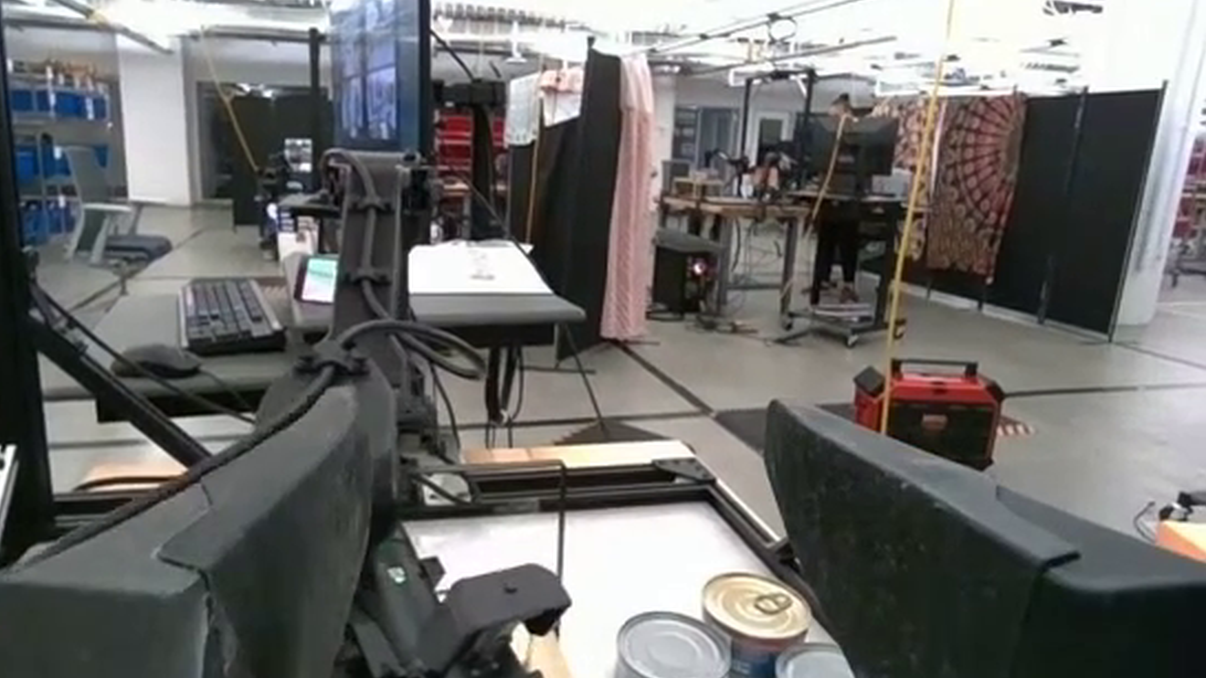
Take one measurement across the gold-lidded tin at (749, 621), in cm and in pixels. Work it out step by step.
Real size: about 7.6 cm
Endpoints: (705, 589), (786, 648)
Apparent size = sqrt((786 - 705)^2 + (648 - 589)^2) = 100 px
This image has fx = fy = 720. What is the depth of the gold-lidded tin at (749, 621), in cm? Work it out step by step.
Depth = focal length * real size / apparent size = 720 * 7.6 / 100 = 54.7 cm
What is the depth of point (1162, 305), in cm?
546.8
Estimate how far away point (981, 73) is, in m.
5.35
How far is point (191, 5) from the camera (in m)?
4.66
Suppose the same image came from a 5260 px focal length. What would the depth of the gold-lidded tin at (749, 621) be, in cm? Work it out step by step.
Depth = focal length * real size / apparent size = 5260 * 7.6 / 100 = 399.8 cm
